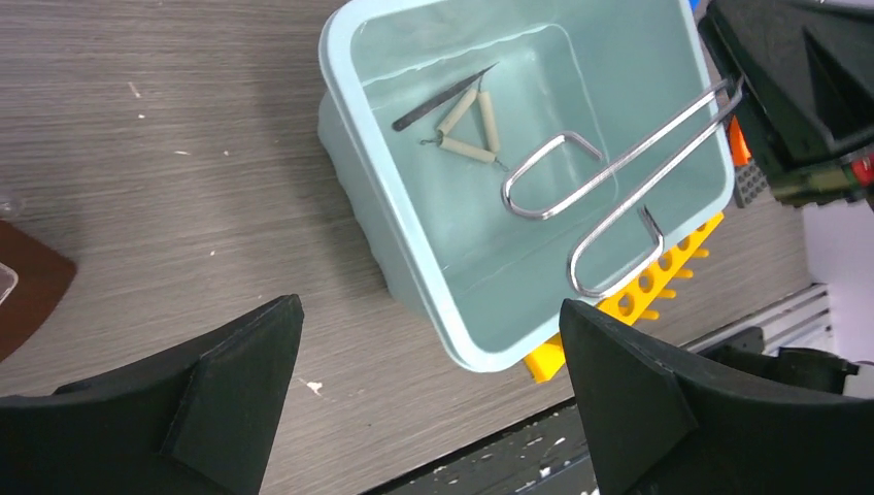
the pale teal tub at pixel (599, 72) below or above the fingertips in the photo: Above.
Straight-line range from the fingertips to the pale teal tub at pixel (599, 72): 351 mm.
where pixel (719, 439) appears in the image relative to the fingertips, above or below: Below.
